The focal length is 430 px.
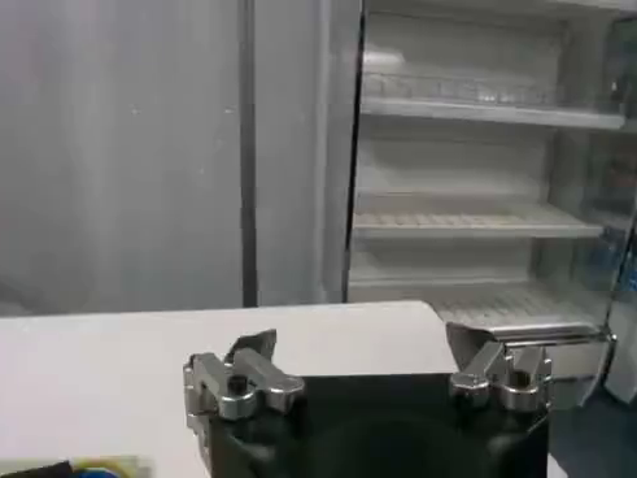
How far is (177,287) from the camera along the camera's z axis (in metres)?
1.931

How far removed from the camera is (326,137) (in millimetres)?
1660

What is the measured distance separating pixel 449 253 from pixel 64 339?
145.0 centimetres

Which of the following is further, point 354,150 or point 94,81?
point 94,81

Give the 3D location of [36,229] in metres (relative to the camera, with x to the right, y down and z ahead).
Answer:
(-1.112, -0.037, 1.789)

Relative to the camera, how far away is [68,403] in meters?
0.461

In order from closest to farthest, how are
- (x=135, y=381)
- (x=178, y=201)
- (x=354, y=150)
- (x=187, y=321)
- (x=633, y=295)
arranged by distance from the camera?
(x=135, y=381) → (x=187, y=321) → (x=354, y=150) → (x=633, y=295) → (x=178, y=201)

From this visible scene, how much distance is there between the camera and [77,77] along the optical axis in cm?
165.4

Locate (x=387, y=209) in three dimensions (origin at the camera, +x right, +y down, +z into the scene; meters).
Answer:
(0.239, -0.099, 1.470)

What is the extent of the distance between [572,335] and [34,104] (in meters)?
2.110

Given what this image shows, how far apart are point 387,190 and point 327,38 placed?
0.605 metres

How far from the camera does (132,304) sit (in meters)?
1.930

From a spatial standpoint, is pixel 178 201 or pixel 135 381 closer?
pixel 135 381

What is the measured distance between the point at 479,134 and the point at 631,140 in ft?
1.695

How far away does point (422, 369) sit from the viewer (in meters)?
0.529

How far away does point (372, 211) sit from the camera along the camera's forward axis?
4.740 feet

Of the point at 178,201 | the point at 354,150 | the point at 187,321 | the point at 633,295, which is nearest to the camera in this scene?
the point at 187,321

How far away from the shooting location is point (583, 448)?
50.91 inches

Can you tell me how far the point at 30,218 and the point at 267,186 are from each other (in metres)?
0.932

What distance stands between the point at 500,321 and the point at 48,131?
1.807 m

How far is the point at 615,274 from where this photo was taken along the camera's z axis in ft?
4.440

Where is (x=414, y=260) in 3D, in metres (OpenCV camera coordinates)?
(0.392, 0.088, 1.722)

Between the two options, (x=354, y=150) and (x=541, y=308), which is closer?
(x=354, y=150)
